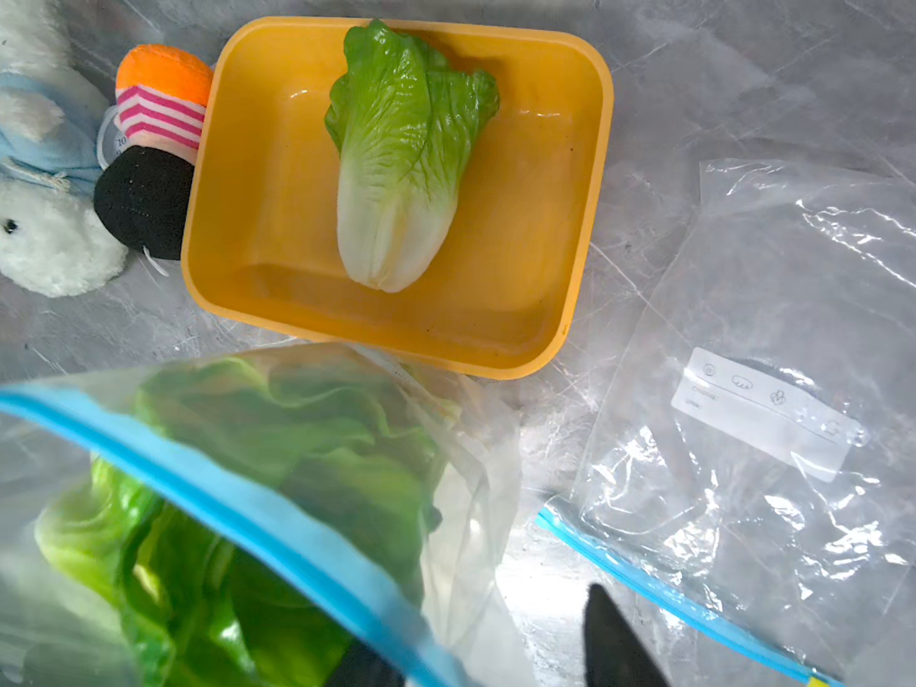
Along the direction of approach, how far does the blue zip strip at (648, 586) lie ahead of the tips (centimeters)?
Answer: 17.9 cm
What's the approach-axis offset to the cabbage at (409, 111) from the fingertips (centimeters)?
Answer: 28.5 cm
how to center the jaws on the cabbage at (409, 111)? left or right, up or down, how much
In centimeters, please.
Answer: 5.5 cm left, then 10.6 cm up
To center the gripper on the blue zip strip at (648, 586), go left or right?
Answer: right
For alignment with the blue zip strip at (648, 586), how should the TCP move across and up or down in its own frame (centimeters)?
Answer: 13.7 cm right, then 22.2 cm down
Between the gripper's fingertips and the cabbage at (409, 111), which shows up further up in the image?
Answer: the cabbage at (409, 111)
